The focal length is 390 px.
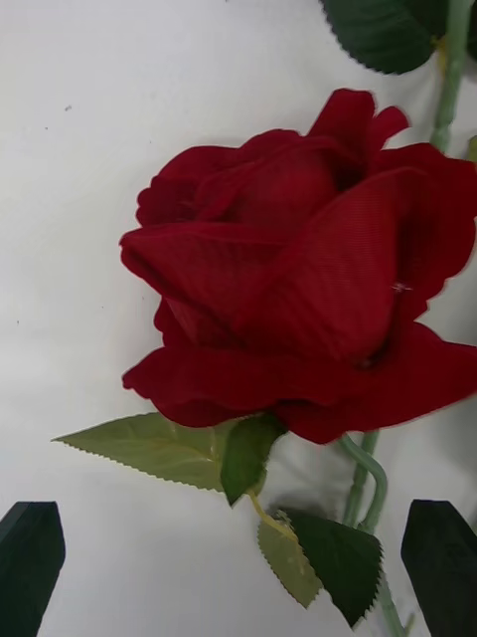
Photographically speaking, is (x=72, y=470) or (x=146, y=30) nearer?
(x=146, y=30)

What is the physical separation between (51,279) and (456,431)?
0.163 metres

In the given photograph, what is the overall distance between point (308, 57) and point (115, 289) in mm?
97

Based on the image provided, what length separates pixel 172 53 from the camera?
0.389 ft

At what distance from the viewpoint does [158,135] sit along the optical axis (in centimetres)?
12.4

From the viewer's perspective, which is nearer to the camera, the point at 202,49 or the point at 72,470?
the point at 202,49

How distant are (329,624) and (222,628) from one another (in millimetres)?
49

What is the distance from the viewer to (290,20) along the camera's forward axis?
0.383 ft

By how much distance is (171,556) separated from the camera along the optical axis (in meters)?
0.166

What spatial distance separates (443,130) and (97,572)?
0.217 m

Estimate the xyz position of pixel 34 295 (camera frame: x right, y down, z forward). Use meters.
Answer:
(-0.071, -0.008, 0.137)

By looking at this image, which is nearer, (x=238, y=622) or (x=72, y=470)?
(x=72, y=470)

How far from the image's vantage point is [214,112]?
0.403ft

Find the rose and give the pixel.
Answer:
[299,270]

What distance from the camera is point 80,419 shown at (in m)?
0.149

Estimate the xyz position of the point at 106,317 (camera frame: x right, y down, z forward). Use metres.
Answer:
(-0.046, -0.001, 0.139)

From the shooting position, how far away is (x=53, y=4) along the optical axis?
115 mm

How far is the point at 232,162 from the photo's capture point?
11.9 cm
